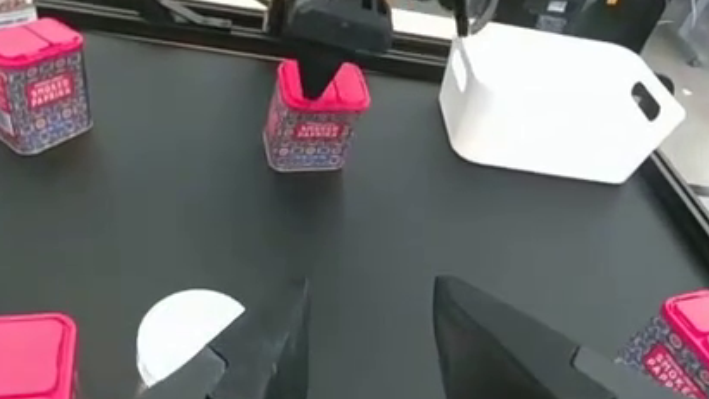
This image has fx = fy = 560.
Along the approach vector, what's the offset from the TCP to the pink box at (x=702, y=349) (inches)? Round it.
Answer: 6 inches
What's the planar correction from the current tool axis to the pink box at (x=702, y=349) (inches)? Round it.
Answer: right 8 inches; down 5 inches
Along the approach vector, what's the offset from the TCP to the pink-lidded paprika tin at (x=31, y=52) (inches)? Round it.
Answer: 12 inches
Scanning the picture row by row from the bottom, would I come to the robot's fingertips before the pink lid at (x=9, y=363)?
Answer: no
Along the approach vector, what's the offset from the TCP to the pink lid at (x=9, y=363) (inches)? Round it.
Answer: 3 inches
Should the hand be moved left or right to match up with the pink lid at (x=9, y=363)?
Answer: left
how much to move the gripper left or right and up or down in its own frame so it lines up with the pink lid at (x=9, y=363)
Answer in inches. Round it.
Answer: left 5 inches; down 3 inches
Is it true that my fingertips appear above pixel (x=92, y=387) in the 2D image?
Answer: yes
